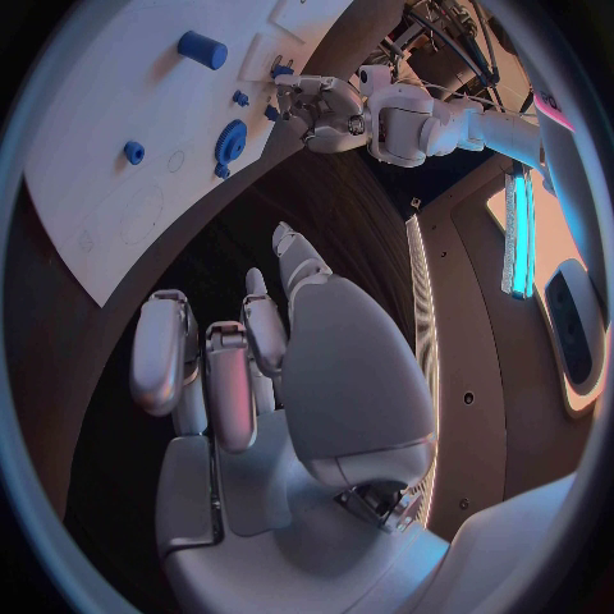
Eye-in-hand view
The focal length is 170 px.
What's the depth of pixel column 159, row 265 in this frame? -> approximately 0.23m
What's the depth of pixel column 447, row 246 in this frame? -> approximately 1.65m
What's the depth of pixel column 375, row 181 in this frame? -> approximately 2.34m
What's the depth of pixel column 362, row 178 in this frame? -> approximately 1.92m
